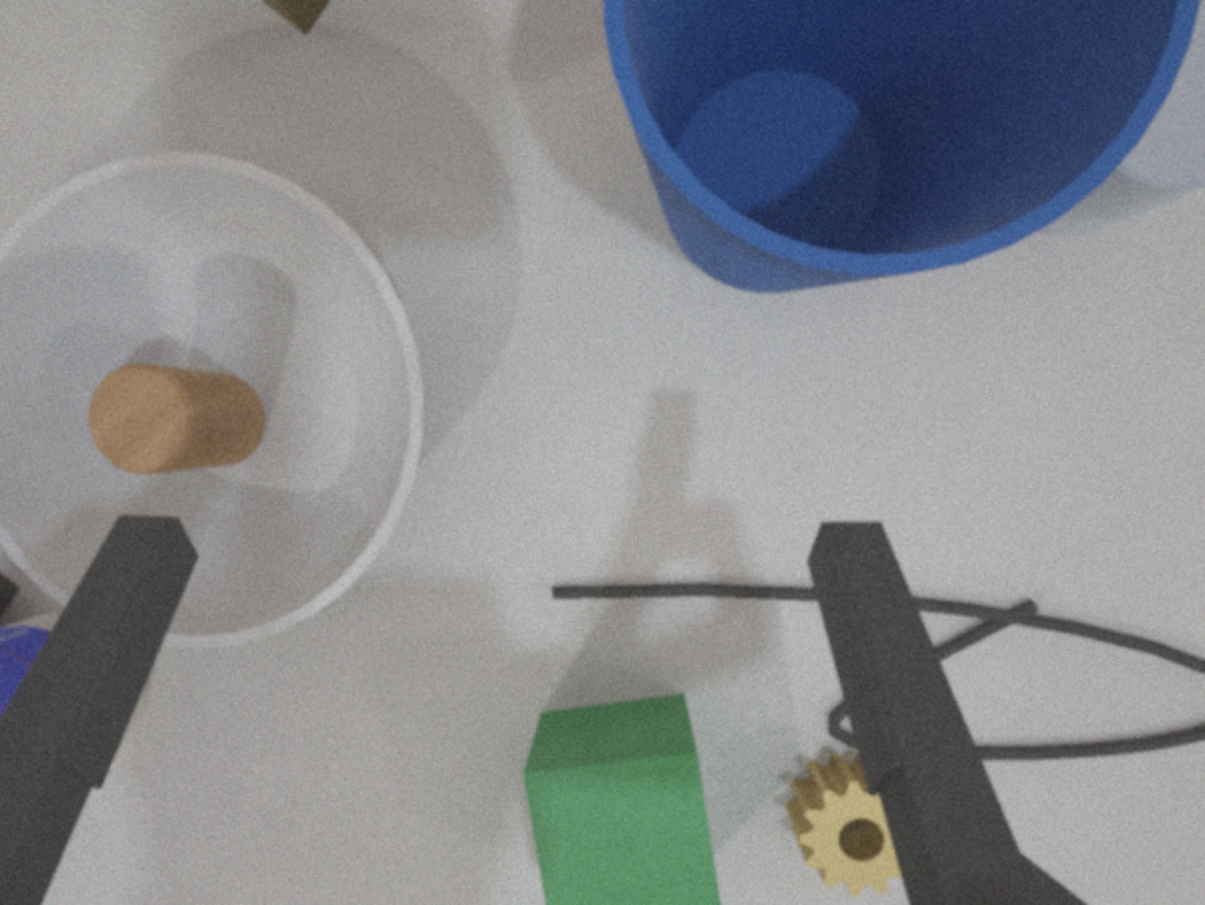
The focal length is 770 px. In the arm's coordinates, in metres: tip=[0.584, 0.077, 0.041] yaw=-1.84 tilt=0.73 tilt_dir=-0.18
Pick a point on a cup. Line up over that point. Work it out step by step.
Cup: pixel (883, 123)
Going straight down, the gripper lands at: (556, 487)
Error right in the picture ≈ 0.085 m
Error up in the picture ≈ 0.095 m
Picture right, in the arm's axes = (cos(yaw), sin(yaw)) = (cos(-1.84), sin(-1.84)) = (-0.266, -0.964)
Picture up, in the arm's axes = (-sin(yaw), cos(yaw)) = (0.964, -0.266)
Move = error right · picture right + error up · picture up = 0.085 · (-0.266, -0.964) + 0.095 · (0.964, -0.266) = (0.069, -0.107) m
New position = tip + move = (0.584, 0.077) + (0.069, -0.107) = (0.653, -0.030) m
Distance to move = √(0.069² + (-0.107)²) = 0.127 m
Lined up before the move (within 0.02 m)? 0.127 ≥ 0.02, so no
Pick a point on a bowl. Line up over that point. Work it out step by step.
Bowl: pixel (200, 305)
Going straight down, the gripper lands at: (556, 487)
Error right in the picture ≈ -0.101 m
Error up in the picture ≈ 0.051 m
Picture right, in the arm's axes = (cos(yaw), sin(yaw)) = (cos(-1.84), sin(-1.84)) = (-0.266, -0.964)
Picture up, in the arm's axes = (-sin(yaw), cos(yaw)) = (0.964, -0.266)
Move = error right · picture right + error up · picture up = -0.101 · (-0.266, -0.964) + 0.051 · (0.964, -0.266) = (0.076, 0.084) m
New position = tip + move = (0.584, 0.077) + (0.076, 0.084) = (0.660, 0.161) m
Distance to move = √(0.076² + 0.084²) = 0.113 m
Lined up before the move (within 0.02 m)? 0.113 ≥ 0.02, so no
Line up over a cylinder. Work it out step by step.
Cylinder: pixel (174, 418)
Going straight down, the gripper lands at: (556, 487)
Error right in the picture ≈ -0.087 m
Error up in the picture ≈ 0.019 m
Picture right, in the arm's axes = (cos(yaw), sin(yaw)) = (cos(-1.84), sin(-1.84)) = (-0.266, -0.964)
Picture up, in the arm's axes = (-sin(yaw), cos(yaw)) = (0.964, -0.266)
Move = error right · picture right + error up · picture up = -0.087 · (-0.266, -0.964) + 0.019 · (0.964, -0.266) = (0.041, 0.079) m
New position = tip + move = (0.584, 0.077) + (0.041, 0.079) = (0.625, 0.156) m
Distance to move = √(0.041² + 0.079²) = 0.089 m
Lined up before the move (within 0.02 m)? 0.089 ≥ 0.02, so no
